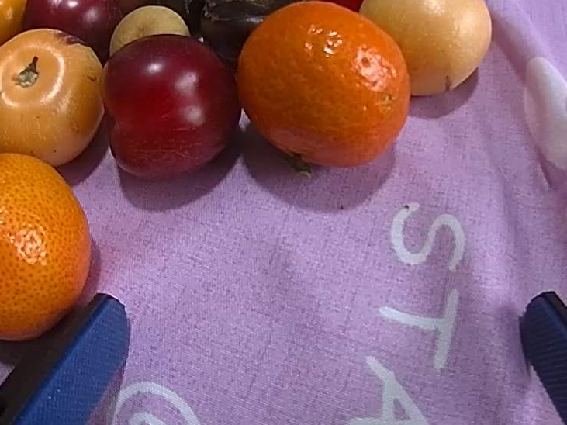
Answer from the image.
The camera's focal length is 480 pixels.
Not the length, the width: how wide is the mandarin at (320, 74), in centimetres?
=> Maybe 4.5cm.
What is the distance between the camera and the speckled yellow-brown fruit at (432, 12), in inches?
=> That's 5.5in.
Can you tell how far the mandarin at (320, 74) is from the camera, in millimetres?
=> I'd estimate 110mm.
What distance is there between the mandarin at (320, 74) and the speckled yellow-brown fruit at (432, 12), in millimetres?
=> Just about 53mm.
